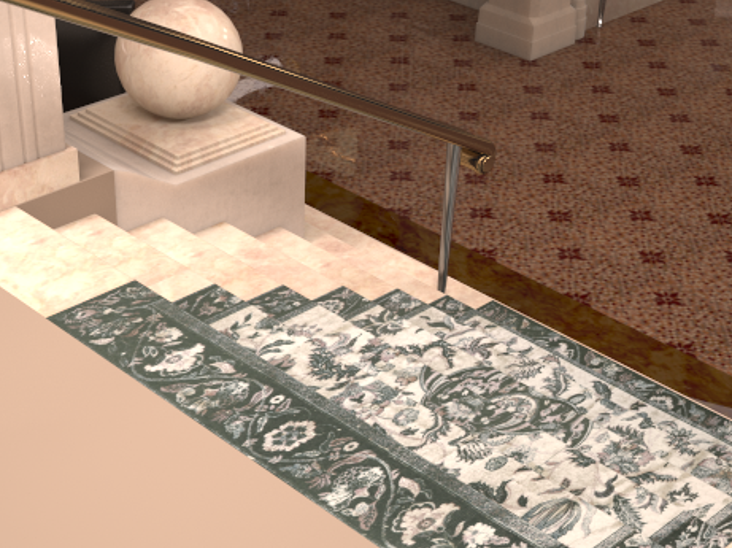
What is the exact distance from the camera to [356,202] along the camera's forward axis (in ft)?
22.7

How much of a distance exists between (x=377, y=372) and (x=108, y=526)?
50.9 inches

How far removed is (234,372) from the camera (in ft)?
12.8

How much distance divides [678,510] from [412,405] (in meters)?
0.80

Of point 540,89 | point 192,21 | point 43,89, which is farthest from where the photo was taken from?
point 540,89

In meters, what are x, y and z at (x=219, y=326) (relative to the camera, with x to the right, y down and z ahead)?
(-0.46, 0.16, 4.36)

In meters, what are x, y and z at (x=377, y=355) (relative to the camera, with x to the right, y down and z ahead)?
(0.03, 0.26, 4.48)

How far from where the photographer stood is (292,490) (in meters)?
3.47

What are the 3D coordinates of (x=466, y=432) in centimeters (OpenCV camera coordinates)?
(28, 45, 393)

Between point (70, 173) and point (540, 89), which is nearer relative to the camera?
point (70, 173)

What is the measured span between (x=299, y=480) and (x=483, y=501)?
0.46 meters

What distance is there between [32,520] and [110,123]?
8.41 ft

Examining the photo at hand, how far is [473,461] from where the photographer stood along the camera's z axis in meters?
3.82

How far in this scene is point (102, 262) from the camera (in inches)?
173

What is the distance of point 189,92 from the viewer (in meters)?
5.37

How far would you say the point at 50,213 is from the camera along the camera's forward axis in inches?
190

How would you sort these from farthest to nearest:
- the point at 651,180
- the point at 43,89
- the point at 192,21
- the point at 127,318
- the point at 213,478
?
the point at 651,180
the point at 192,21
the point at 43,89
the point at 127,318
the point at 213,478

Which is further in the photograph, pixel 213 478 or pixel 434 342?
pixel 434 342

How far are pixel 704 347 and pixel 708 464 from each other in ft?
4.92

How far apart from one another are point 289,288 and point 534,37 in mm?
4212

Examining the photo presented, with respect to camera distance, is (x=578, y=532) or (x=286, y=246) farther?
(x=286, y=246)

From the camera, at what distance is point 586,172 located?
24.0ft

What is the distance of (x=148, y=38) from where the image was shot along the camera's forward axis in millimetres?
4022
